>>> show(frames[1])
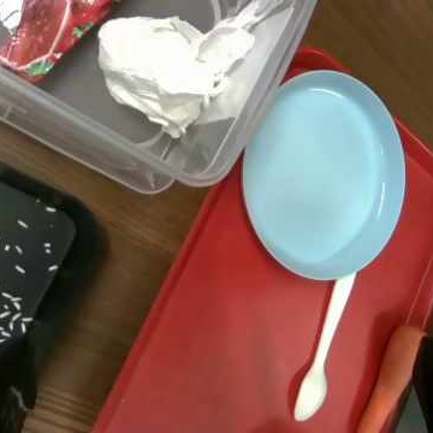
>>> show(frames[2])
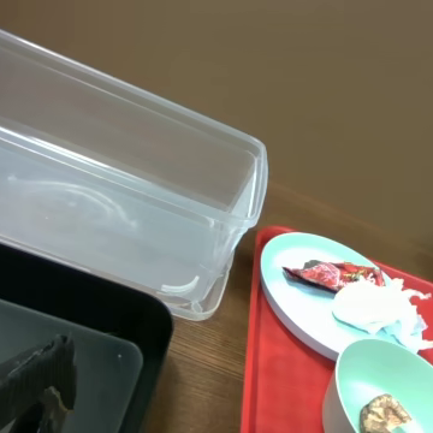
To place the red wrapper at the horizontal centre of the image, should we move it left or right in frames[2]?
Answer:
left
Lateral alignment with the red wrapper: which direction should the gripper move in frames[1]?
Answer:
left
